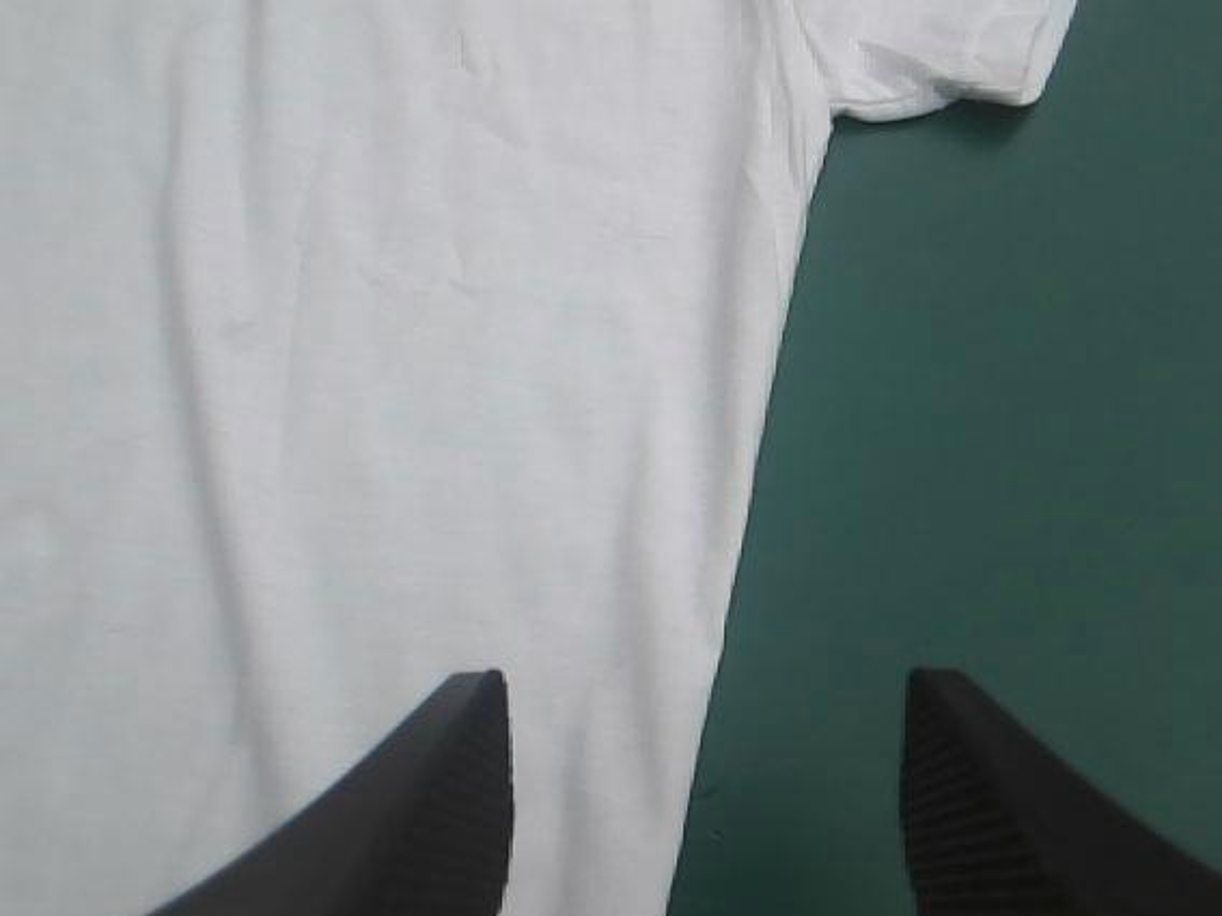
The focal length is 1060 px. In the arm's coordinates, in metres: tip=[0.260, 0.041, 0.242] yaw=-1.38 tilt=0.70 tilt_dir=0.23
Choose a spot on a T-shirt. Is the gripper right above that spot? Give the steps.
T-shirt: pixel (389, 389)
Where the gripper would land: (708, 803)
Offset right in the picture ≈ -0.095 m
Offset up in the picture ≈ 0.114 m
Picture right, in the arm's axes = (cos(yaw), sin(yaw)) = (cos(-1.38), sin(-1.38)) = (0.190, -0.982)
Picture up, in the arm's axes = (-sin(yaw), cos(yaw)) = (0.982, 0.190)
Move = offset right × picture right + offset up × picture up = -0.095 × (0.190, -0.982) + 0.114 × (0.982, 0.190) = (0.094, 0.115) m
New position = tip + move = (0.260, 0.041) + (0.094, 0.115) = (0.354, 0.156) m
Distance to move = √(0.094² + 0.115²) = 0.149 m
Lined up (within 0.02 m)? 0.149 ≥ 0.02, so no
